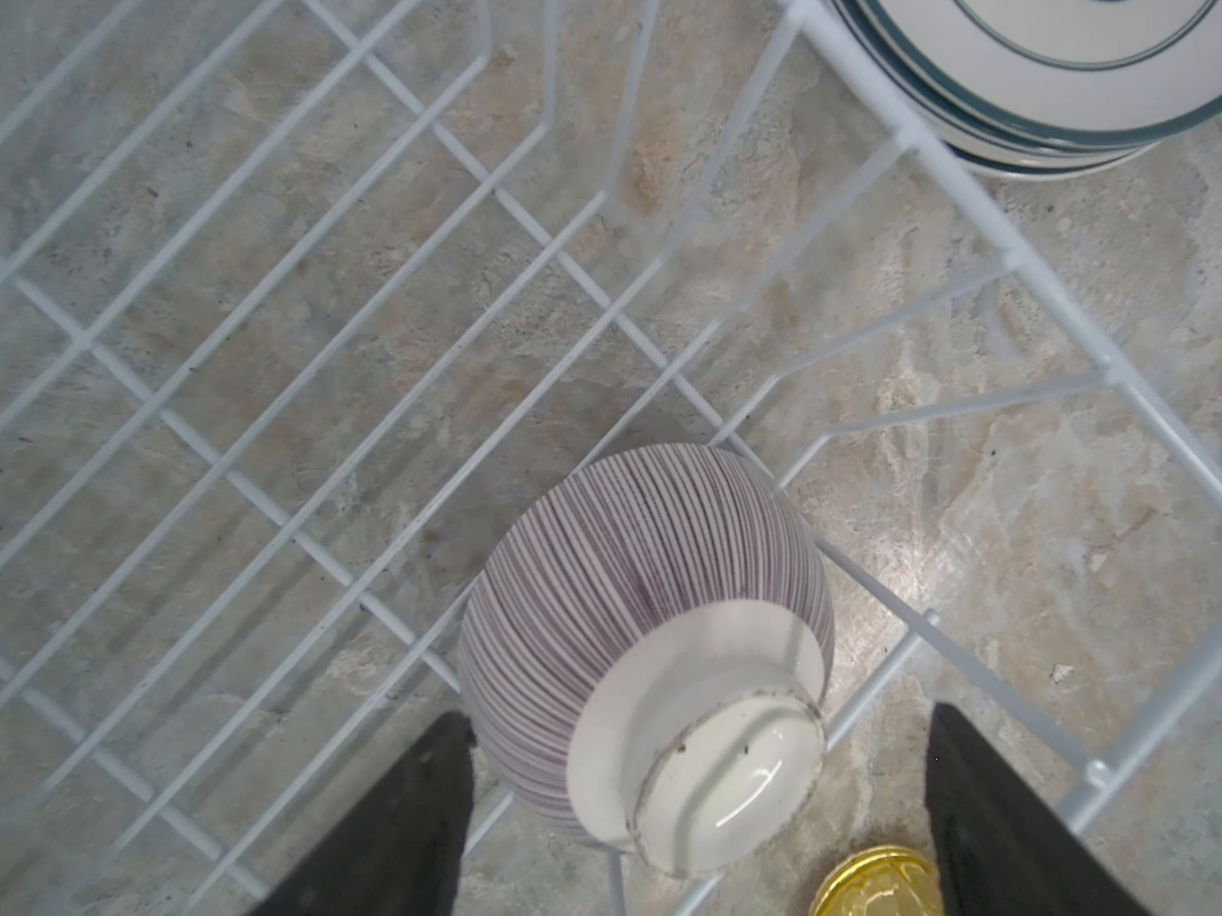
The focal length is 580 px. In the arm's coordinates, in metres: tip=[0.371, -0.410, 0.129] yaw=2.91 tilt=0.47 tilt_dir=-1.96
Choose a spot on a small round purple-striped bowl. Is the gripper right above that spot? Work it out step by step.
Small round purple-striped bowl: pixel (644, 649)
Going straight down, the gripper lands at: (669, 651)
Offset right in the picture ≈ -0.005 m
Offset up in the picture ≈ 0.001 m
Picture right, in the arm's axes = (cos(yaw), sin(yaw)) = (cos(2.91), sin(2.91)) = (-0.973, 0.230)
Picture up, in the arm's axes = (-sin(yaw), cos(yaw)) = (-0.230, -0.973)
Move = offset right × picture right + offset up × picture up = -0.005 × (-0.973, 0.230) + 0.001 × (-0.230, -0.973) = (0.005, -0.002) m
Goal = tip + move = (0.371, -0.410) + (0.005, -0.002) = (0.376, -0.412) m
Distance to move = √(0.005² + (-0.002)²) = 0.005 m
Lined up (within 0.02 m)? 0.005 < 0.02, so yes
